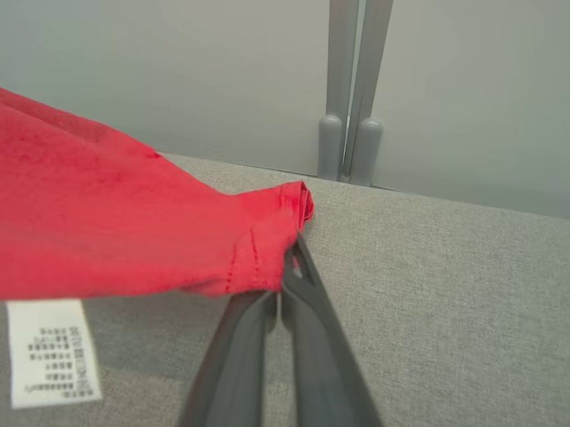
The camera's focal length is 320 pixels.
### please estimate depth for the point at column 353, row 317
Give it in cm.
23.1 cm.

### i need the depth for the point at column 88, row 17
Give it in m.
0.503 m.

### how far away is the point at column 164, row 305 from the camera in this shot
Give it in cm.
23.5 cm.

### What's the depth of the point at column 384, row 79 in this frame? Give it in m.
0.483 m.

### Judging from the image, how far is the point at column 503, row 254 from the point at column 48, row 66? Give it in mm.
813 mm.

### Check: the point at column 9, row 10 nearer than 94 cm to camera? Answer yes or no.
Yes.

